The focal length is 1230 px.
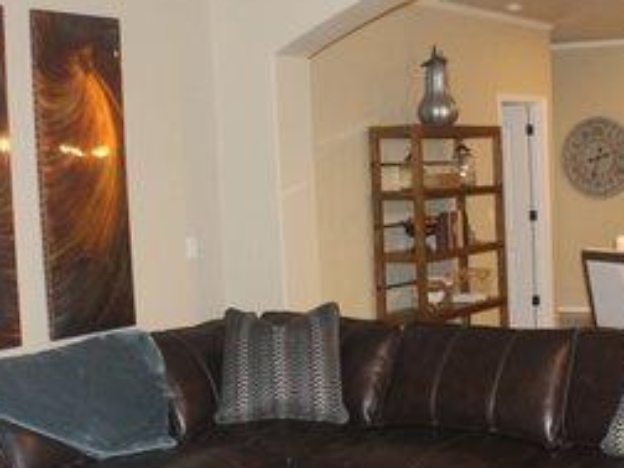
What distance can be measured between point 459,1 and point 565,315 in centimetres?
403

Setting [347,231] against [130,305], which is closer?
[130,305]

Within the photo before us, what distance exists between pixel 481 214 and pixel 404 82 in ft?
3.94

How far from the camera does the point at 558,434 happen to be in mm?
4444

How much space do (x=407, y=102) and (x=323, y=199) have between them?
1187 mm

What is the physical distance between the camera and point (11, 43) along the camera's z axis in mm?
5368

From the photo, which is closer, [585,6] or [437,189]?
[437,189]

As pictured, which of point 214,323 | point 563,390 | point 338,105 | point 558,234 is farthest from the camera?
point 558,234

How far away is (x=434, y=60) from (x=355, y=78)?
56cm

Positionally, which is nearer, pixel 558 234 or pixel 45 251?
pixel 45 251

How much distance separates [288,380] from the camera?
499 cm

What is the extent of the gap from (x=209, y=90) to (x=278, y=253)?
909mm

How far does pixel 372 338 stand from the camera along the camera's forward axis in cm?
510

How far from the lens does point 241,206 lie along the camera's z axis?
6.48 meters

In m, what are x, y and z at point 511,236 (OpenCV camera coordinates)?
(1.62, 0.02, 9.90)

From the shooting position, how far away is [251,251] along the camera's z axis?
647 cm

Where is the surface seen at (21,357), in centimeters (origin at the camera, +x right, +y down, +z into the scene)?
(-105, 45, 465)

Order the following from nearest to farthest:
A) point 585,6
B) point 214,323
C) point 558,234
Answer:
point 214,323 → point 585,6 → point 558,234

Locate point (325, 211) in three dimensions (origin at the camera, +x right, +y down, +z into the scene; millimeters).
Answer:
(80, -125, 6936)

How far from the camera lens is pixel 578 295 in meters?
11.3

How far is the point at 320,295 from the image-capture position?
675cm

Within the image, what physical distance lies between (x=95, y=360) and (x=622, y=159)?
292 inches

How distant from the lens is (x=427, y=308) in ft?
23.4
